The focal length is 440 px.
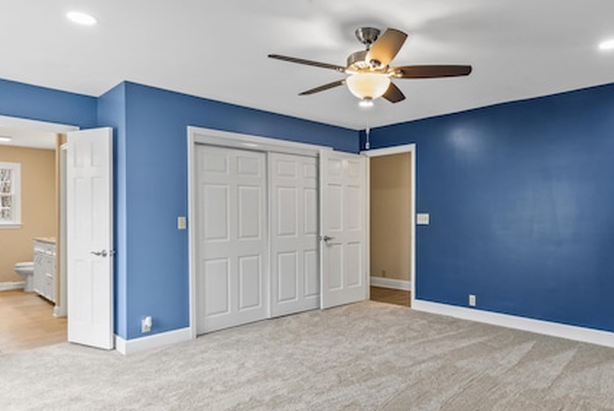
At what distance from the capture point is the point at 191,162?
181 inches

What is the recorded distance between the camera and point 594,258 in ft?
12.7

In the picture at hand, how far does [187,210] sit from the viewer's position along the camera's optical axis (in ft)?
14.9

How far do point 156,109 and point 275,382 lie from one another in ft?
9.12

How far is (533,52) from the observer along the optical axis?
3.18m

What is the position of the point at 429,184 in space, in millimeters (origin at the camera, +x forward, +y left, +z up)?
(5389, -1568, 260)

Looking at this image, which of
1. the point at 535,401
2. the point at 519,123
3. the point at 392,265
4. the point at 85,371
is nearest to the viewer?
the point at 535,401

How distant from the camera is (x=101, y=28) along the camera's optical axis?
3116mm

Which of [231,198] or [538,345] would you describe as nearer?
[538,345]

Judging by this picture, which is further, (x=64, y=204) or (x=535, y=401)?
(x=64, y=204)

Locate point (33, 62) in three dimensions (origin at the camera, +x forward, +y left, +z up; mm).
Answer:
(3818, 2126, 1109)

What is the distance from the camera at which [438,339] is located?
13.6 feet

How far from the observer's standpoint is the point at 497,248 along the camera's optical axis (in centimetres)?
465

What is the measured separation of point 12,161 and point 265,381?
6.92 m

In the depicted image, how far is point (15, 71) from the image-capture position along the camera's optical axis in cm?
405

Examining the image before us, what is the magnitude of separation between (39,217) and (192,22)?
668 centimetres

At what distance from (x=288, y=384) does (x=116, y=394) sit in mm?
1179

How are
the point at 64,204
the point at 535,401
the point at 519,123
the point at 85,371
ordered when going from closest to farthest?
1. the point at 535,401
2. the point at 85,371
3. the point at 519,123
4. the point at 64,204

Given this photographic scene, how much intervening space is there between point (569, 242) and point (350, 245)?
2852 millimetres

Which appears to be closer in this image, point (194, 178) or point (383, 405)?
point (383, 405)

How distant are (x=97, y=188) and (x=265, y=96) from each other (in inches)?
71.5

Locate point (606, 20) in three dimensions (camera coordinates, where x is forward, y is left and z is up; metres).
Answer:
(2.61, -1.89, 1.17)

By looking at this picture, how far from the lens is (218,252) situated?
4.85 metres
